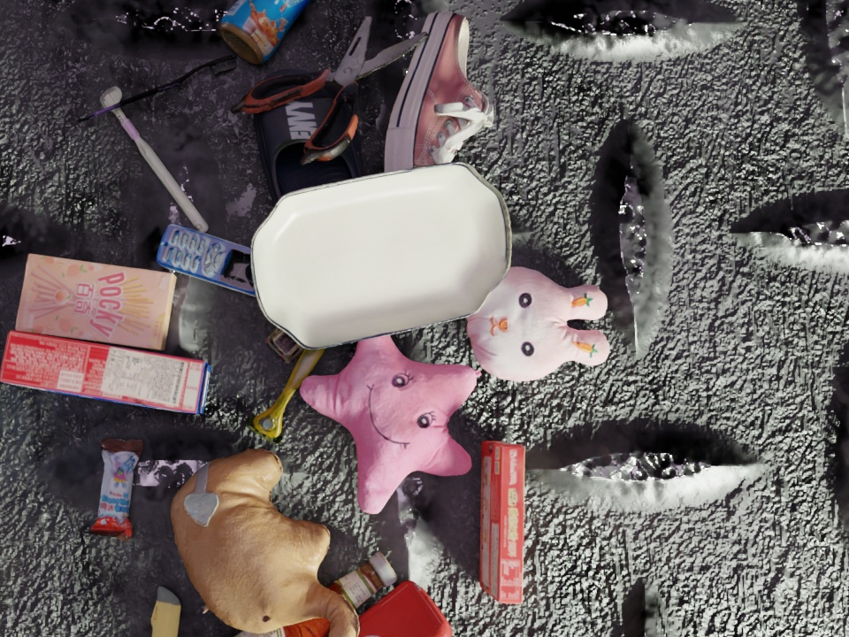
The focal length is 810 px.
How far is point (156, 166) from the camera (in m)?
0.88
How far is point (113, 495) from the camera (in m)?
0.83
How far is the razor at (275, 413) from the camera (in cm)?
84.6
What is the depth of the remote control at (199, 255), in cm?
87.2
